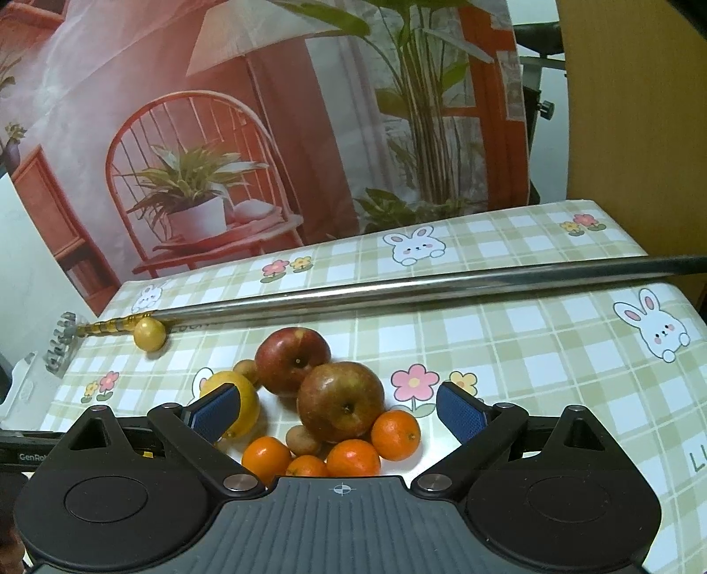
Tell me the distance from the viewpoint to the surface at (227, 378). [centimeters]
26.6cm

How far apart, point to point, are the surface at (233, 355) and the surface at (83, 360) (centimeters)?
33.1cm

Work out which of the surface at (233, 355) and the surface at (511, 219) is closer to the camera.
The surface at (233, 355)

Of the surface at (533, 309) and the surface at (492, 255), is the latter farther from the camera? Return a boolean.
True

Distance of the surface at (388, 488) from the lens (centimeters)?
5.8cm

